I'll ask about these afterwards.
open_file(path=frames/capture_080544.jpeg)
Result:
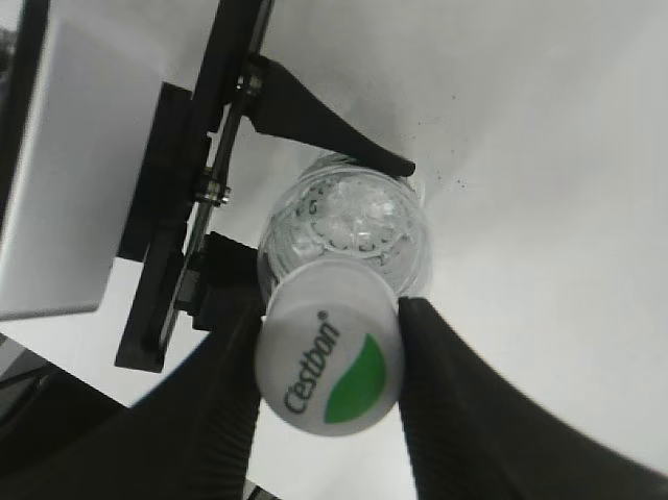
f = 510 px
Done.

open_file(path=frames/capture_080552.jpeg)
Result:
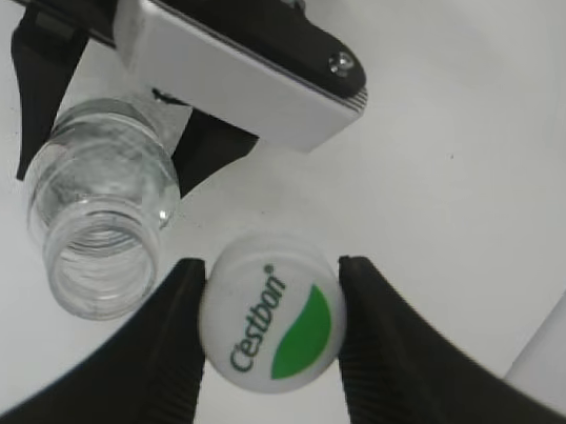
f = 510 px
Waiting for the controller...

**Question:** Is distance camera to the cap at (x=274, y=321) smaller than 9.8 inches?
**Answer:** Yep

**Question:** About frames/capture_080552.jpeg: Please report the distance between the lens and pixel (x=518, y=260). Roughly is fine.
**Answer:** ~16 inches

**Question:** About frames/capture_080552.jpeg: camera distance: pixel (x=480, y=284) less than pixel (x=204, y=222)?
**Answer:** Nope

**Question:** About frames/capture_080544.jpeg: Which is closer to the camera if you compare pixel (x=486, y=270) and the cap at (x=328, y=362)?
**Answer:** The cap at (x=328, y=362)

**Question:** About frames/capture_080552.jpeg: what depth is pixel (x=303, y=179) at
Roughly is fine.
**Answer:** ~13 inches

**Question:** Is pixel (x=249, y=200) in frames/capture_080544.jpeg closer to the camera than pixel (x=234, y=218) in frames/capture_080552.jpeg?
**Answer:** Yep

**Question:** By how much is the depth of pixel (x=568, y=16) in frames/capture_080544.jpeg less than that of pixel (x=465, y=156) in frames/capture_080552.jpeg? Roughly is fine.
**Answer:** 5 inches

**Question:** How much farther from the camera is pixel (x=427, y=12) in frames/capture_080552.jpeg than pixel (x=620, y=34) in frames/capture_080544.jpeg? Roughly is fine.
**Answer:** 4 inches

